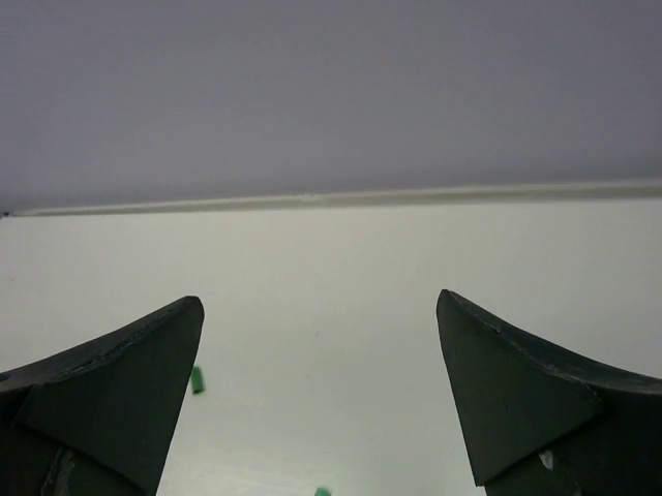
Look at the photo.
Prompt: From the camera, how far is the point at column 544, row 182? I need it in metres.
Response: roughly 0.531 metres

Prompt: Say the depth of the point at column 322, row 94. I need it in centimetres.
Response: roughly 45.9 centimetres

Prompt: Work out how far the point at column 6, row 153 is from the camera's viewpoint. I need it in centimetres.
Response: roughly 59.5 centimetres

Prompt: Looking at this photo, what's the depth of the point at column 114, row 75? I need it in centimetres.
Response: roughly 46.5 centimetres

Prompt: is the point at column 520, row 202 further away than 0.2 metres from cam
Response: yes

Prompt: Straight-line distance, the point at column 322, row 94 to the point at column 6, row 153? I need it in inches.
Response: roughly 19.2 inches

